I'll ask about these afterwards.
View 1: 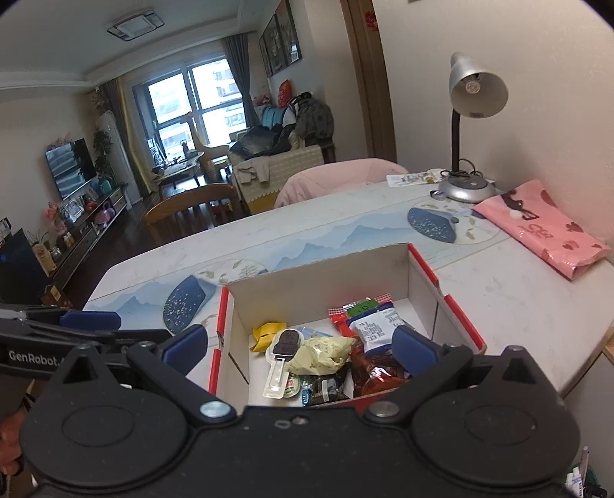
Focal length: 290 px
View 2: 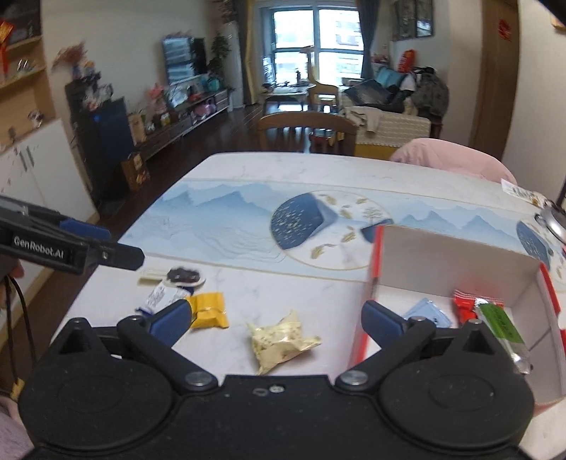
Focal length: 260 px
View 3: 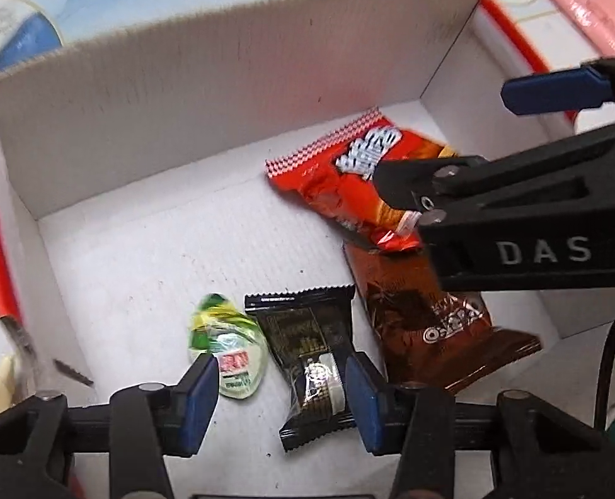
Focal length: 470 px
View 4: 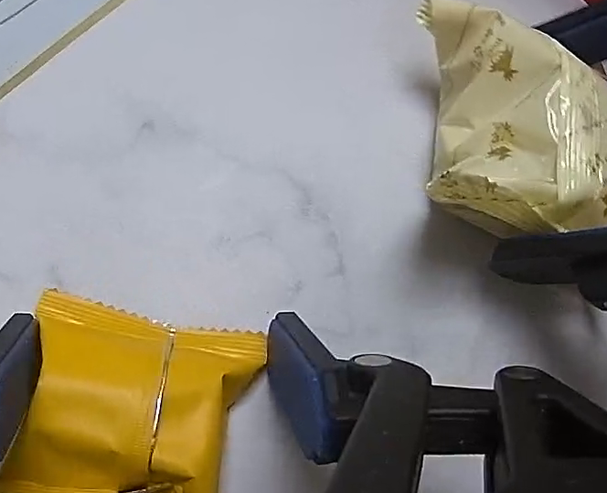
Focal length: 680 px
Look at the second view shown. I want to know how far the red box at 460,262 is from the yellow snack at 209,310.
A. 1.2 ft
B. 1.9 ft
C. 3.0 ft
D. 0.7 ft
A
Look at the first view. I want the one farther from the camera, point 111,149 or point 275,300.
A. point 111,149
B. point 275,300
A
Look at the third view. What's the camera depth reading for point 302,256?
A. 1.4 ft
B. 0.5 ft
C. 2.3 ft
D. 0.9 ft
D
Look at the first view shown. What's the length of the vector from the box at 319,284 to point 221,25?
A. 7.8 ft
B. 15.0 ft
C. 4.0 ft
B
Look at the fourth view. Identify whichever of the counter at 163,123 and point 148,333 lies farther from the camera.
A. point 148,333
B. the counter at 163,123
B
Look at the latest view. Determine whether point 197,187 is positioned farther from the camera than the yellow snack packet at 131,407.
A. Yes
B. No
A
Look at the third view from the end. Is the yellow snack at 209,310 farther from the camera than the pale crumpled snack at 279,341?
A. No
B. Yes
B
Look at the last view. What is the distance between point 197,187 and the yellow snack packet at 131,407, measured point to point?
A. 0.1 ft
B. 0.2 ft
B
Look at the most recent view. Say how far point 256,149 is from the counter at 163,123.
0.1 ft
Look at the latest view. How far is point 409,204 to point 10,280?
0.4 ft
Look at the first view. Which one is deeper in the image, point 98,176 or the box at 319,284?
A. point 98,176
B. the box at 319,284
A
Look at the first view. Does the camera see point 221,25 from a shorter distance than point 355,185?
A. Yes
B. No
B
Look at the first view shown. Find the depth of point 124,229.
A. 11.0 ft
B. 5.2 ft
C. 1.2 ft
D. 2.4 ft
A
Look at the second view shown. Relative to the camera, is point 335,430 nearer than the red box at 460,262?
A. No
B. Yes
B
